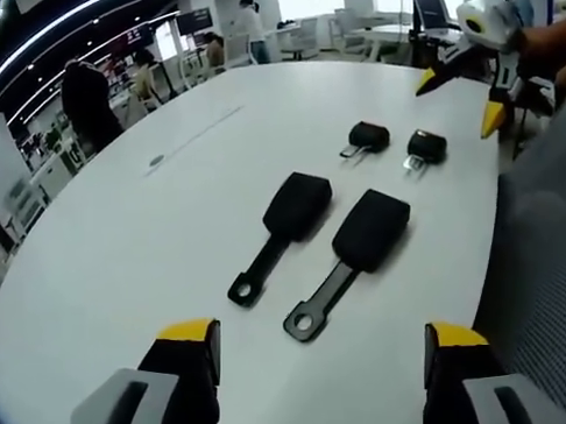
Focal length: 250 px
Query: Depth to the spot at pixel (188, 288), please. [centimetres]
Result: 25.3 cm
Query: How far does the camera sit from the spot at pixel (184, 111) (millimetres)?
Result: 691 mm
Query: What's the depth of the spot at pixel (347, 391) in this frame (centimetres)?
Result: 15.1 cm
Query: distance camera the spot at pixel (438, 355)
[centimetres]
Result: 7.0 cm
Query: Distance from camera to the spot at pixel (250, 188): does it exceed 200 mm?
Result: Yes
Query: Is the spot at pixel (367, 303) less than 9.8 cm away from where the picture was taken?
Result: No
